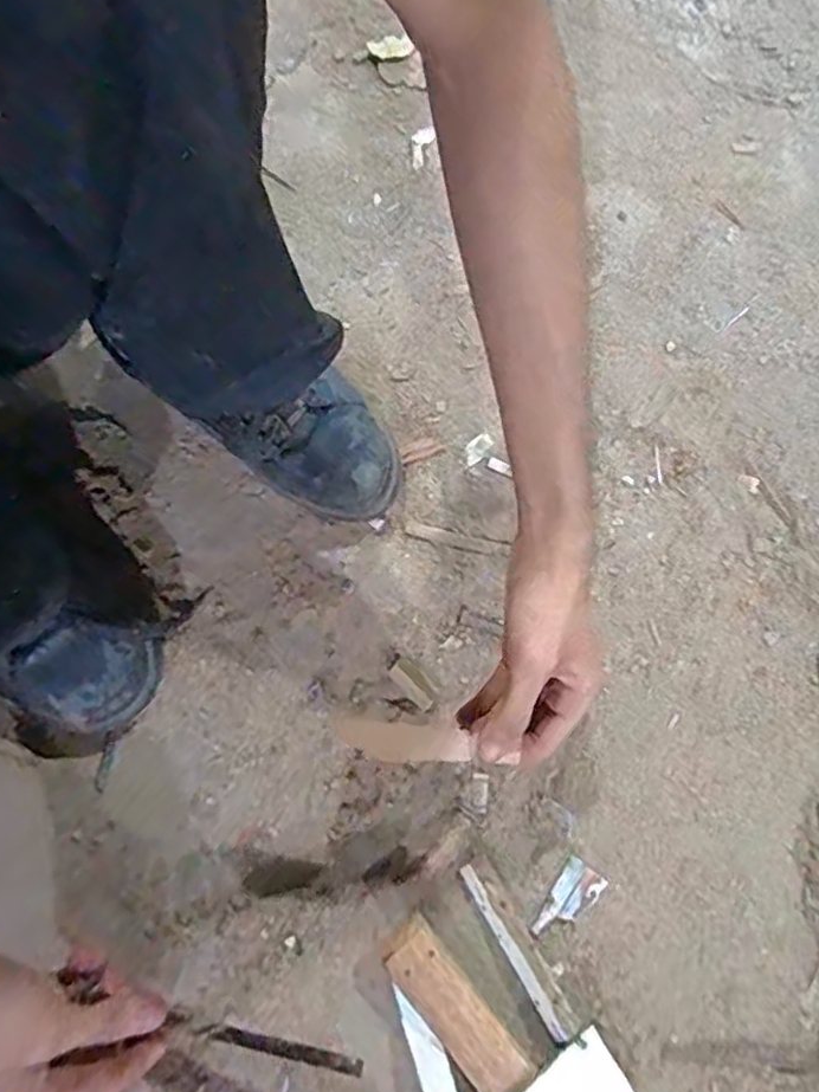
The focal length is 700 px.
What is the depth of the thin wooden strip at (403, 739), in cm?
40.3
